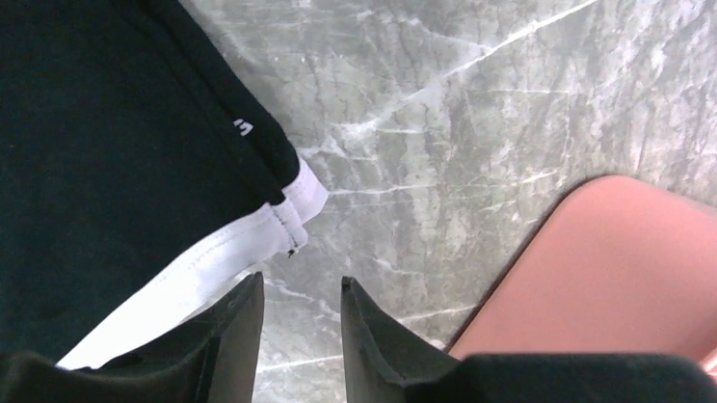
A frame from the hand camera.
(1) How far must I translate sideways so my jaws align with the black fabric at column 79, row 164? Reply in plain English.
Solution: Just about 6.1 cm left.
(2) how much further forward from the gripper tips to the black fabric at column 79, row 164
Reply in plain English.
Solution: About 0.7 cm.
